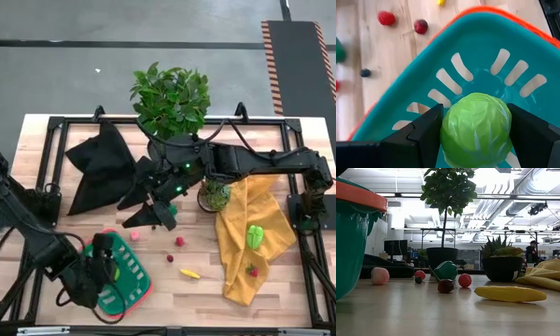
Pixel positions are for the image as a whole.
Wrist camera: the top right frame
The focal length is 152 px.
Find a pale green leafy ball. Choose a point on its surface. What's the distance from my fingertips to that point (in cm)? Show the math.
Where the fingertips would meet: at (477, 111), depth ≈ 11.0 cm
Pale green leafy ball: at (475, 128), depth ≈ 7.8 cm
Ahead = object depth - fingertip depth = 7.8 - 11.0 = -3.2 cm
Right of the fingertips ≈ -0.4 cm
Down from the fingertips ≈ 0.3 cm
Straight-line distance = √(ahead² + right² + down²) = √((-3.2)² + (-0.4)² + 0.3²) = 3.2 cm
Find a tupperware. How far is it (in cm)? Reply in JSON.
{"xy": [555, 107], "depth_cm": 18.0}
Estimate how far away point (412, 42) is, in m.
0.257
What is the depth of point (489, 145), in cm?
7.8
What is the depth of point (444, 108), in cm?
23.0
